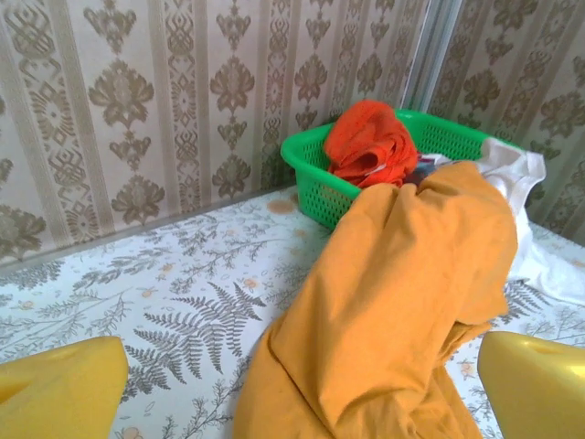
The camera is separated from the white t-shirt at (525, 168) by 47 cm.
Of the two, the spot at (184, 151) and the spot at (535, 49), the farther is the spot at (535, 49).
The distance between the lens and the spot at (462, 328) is 36 cm.
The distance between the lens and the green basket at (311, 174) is 44 cm.
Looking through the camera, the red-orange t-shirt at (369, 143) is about 50 cm away.
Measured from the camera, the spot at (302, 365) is 29 cm away.
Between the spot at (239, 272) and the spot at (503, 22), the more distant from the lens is the spot at (503, 22).
